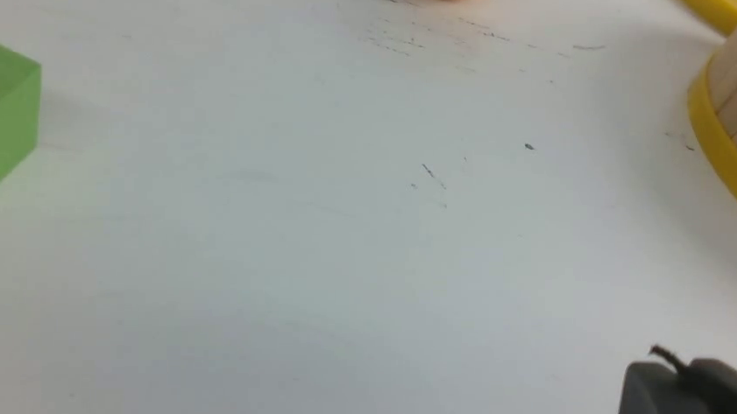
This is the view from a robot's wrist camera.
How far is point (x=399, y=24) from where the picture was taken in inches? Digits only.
15.1
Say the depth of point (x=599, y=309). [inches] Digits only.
11.5
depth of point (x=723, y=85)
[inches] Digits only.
16.0
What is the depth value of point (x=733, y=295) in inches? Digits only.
12.9
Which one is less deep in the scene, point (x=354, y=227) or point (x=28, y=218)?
point (x=28, y=218)
